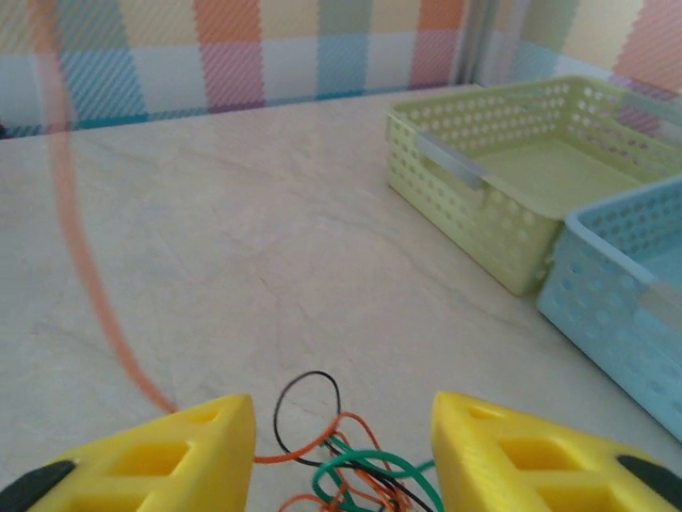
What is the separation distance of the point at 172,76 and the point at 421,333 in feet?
1.659

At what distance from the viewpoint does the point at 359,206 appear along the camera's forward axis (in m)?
0.413

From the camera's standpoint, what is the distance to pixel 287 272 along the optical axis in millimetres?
336

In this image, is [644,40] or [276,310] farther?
[644,40]

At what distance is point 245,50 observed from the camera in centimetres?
59.6

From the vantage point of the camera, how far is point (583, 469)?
6.1cm

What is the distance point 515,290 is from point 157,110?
21.15 inches

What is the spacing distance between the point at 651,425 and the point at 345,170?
1.127 ft

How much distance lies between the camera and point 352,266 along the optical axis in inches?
13.64

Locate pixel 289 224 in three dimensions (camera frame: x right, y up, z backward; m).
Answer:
(-0.043, 0.030, -0.386)

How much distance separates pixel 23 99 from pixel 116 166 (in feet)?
0.665

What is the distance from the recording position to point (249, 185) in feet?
1.430

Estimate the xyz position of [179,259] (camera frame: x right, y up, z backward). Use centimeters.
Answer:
(-12.8, -0.2, -34.3)

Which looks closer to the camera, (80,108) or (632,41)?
(632,41)

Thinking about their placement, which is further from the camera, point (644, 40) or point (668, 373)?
point (644, 40)

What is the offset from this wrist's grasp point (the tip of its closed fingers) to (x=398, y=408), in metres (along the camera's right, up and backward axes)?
(0.036, -0.055, -0.158)

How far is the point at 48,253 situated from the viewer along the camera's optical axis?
34.2 cm

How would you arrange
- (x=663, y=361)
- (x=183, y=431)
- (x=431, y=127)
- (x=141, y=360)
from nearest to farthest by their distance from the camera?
1. (x=183, y=431)
2. (x=663, y=361)
3. (x=141, y=360)
4. (x=431, y=127)

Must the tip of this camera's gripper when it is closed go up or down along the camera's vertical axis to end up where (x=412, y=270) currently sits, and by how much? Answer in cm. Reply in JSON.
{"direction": "up", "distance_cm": 2.4}

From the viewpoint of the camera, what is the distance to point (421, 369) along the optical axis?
27.2cm

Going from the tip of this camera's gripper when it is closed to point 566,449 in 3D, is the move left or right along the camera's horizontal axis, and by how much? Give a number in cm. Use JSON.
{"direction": "right", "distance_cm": 3.6}

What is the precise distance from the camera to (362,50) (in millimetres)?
666

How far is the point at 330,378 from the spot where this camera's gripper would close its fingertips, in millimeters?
177

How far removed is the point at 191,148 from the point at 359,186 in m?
0.208

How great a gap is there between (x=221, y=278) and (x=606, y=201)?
27.9 centimetres

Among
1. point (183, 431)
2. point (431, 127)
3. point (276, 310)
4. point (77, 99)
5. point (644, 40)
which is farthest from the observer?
point (77, 99)

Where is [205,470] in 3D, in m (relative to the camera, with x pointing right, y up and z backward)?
(-0.020, -0.032, -0.063)
